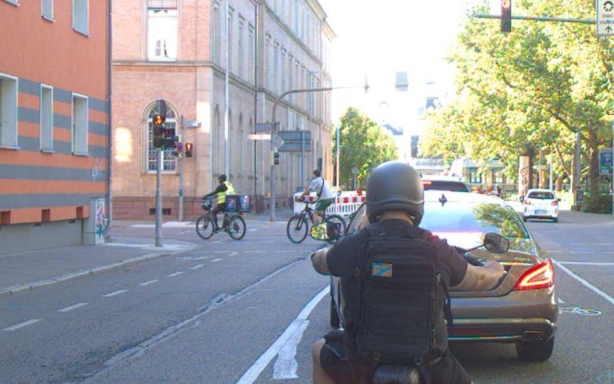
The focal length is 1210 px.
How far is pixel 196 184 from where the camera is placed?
161 ft

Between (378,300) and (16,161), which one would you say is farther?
(16,161)

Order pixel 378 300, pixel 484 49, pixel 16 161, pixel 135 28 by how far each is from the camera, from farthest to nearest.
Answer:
1. pixel 484 49
2. pixel 135 28
3. pixel 16 161
4. pixel 378 300

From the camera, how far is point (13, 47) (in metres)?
25.1

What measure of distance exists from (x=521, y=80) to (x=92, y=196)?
43153 millimetres

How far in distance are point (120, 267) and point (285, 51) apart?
46665 mm

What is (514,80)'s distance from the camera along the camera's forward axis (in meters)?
71.3

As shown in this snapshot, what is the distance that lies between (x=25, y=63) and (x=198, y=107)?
2340cm

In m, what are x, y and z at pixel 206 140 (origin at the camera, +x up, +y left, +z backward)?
(1.95, 3.95, -48.95)

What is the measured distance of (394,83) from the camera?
51.7m

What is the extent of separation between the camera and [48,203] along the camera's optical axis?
27217mm

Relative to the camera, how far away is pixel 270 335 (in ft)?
41.8

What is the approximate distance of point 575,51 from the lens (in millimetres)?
58580

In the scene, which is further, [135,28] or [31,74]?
[135,28]

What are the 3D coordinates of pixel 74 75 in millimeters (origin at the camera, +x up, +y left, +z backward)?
(2593, 5353, -29116)

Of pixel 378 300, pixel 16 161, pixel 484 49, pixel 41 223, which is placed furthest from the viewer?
pixel 484 49

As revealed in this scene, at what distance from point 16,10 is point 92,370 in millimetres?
15659

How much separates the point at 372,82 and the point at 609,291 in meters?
35.5

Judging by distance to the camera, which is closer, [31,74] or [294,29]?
[31,74]

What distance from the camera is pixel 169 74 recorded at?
49.2 meters

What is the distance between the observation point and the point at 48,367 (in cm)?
1110

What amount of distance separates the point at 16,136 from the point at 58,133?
255cm

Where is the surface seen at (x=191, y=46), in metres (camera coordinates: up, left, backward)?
(5.49, 4.52, -49.01)
